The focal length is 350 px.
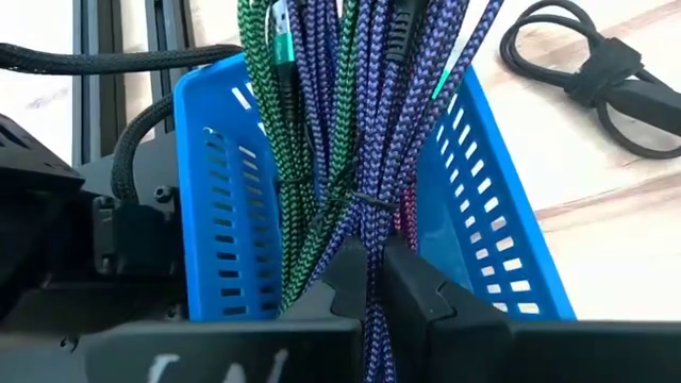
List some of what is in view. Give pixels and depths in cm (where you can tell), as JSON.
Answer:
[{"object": "blue-purple strand", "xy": [371, 230]}, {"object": "blue basket", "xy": [213, 202], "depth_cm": 14.7}]

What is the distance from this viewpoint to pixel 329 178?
0.109 m

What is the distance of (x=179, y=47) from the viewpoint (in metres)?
0.217

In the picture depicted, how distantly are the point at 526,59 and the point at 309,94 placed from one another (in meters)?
0.133

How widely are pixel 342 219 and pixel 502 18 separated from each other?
0.156 m

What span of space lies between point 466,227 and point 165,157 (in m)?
0.153

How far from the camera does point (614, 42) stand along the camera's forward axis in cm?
15.0

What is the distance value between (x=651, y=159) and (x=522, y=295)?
4.02 inches

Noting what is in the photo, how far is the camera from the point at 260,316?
0.151m

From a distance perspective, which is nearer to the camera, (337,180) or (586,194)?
(337,180)

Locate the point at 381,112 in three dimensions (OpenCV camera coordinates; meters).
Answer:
(0.011, -0.023, 0.097)

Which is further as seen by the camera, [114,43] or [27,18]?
[27,18]

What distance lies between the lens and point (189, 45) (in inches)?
9.08

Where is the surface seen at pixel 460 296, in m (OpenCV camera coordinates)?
(0.023, 0.020, 0.068)

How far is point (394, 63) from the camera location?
0.095 meters

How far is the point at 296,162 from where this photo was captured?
114 millimetres

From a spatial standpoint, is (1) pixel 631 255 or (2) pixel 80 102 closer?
(1) pixel 631 255

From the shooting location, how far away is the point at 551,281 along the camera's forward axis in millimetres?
100
